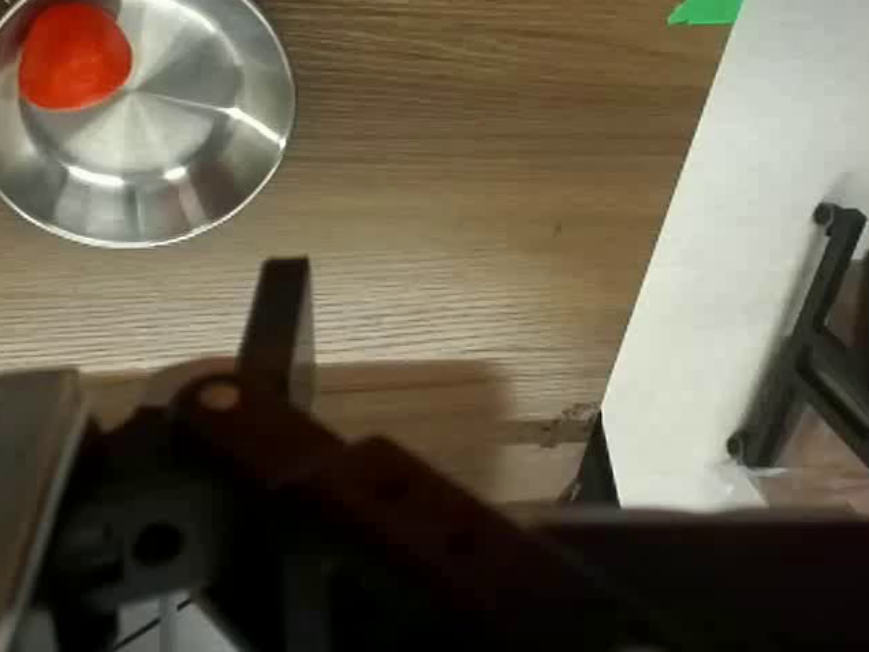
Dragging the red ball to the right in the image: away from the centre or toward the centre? toward the centre
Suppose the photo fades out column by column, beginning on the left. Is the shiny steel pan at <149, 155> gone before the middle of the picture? yes
